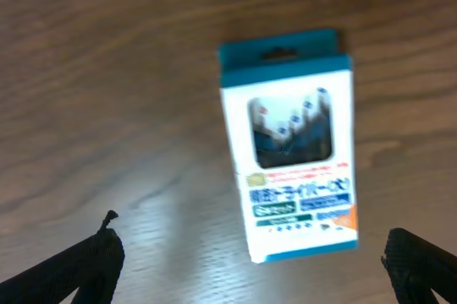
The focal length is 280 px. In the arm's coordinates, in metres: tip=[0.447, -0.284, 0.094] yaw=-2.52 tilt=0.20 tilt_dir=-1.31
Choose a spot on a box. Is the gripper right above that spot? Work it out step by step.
Box: pixel (286, 79)
Going straight down, the gripper lands at: (242, 175)
Error right in the image ≈ 0.025 m
Error up in the image ≈ 0.059 m
Image right, in the arm's axes = (cos(yaw), sin(yaw)) = (cos(-2.52), sin(-2.52)) = (-0.813, -0.582)
Image up, in the arm's axes = (-sin(yaw), cos(yaw)) = (0.582, -0.813)
Move = error right × image right + error up × image up = 0.025 × (-0.813, -0.582) + 0.059 × (0.582, -0.813) = (0.014, -0.063) m
Target = tip + move = (0.447, -0.284) + (0.014, -0.063) = (0.461, -0.347) m
Distance to move = √(0.014² + (-0.063)²) = 0.065 m
Lined up (within 0.02 m)? 0.065 ≥ 0.02, so no
